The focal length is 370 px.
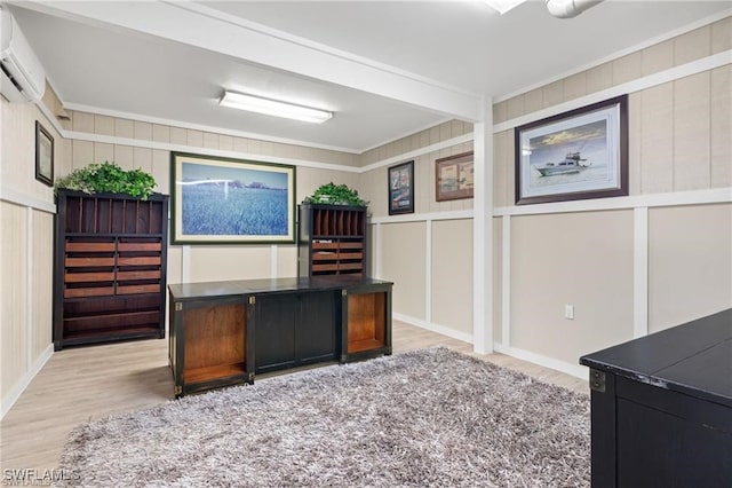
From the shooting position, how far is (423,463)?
186cm

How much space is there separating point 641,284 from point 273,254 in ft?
13.7

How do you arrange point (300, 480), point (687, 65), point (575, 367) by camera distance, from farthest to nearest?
point (575, 367), point (687, 65), point (300, 480)

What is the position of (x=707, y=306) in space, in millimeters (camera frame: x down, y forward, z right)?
(406, 2436, 2222)

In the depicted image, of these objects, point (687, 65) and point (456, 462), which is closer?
point (456, 462)

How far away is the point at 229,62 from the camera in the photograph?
303 centimetres

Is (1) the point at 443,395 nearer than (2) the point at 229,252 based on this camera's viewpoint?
Yes

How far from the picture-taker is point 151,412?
237cm

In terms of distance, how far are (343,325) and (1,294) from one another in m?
2.37

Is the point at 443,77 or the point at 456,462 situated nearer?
the point at 456,462

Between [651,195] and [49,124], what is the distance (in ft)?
16.9

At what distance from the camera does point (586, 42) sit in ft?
9.09

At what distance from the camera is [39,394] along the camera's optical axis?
2.69 m

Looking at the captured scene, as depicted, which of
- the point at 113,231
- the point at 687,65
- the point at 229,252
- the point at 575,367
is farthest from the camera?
the point at 229,252

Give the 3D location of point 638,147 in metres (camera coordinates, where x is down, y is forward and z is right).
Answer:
(-0.72, 2.77, 2.02)

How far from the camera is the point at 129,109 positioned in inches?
165

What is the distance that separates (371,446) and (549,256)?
233 cm

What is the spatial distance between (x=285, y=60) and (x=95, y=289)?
3.12 meters

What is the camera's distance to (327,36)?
2674mm

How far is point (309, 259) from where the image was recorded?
5.14 m

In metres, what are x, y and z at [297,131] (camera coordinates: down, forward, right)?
(-1.51, 5.00, -0.91)

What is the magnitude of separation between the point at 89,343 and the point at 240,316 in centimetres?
209

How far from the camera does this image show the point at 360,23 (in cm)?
253
